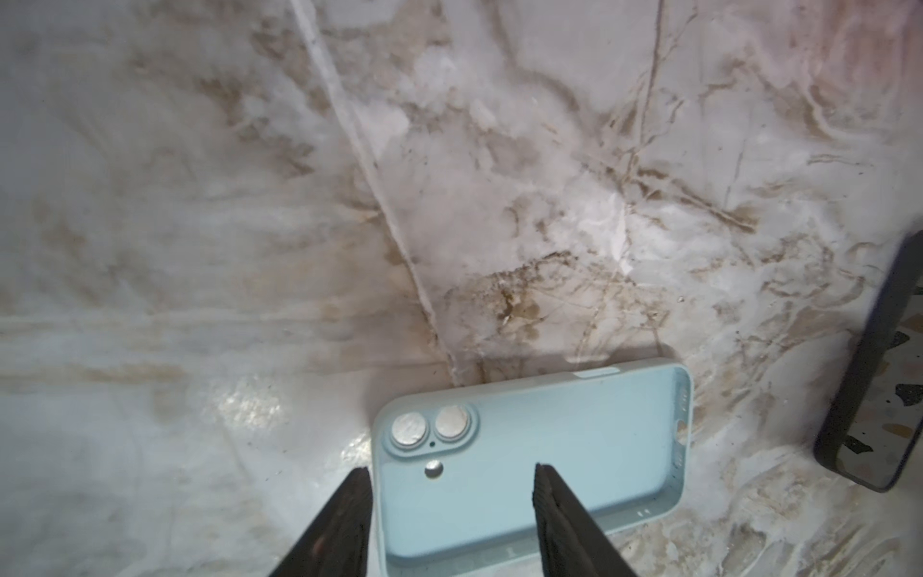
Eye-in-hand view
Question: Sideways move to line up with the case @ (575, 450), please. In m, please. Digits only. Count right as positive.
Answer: 0.058

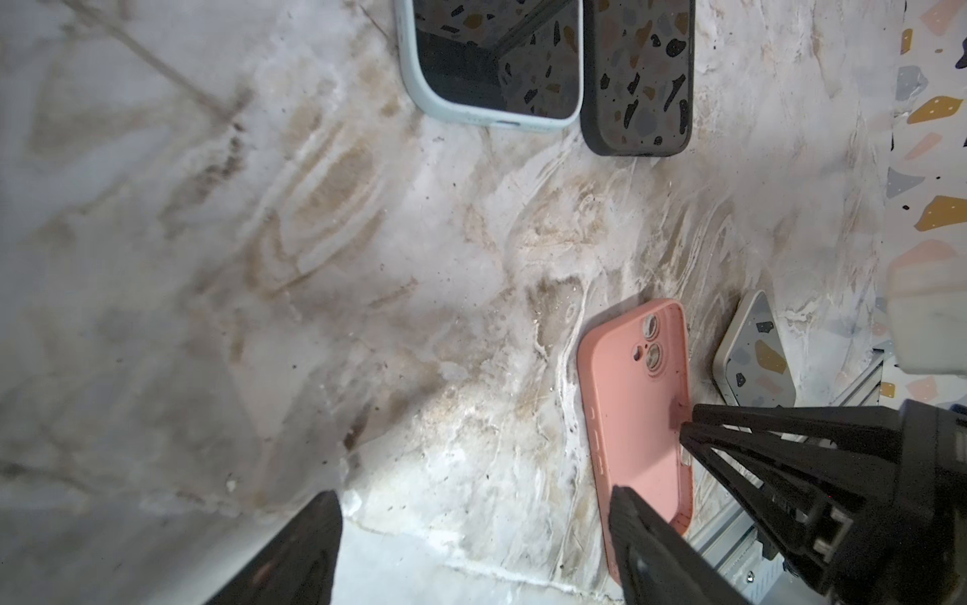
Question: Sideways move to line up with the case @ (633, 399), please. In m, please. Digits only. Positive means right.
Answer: 0.089

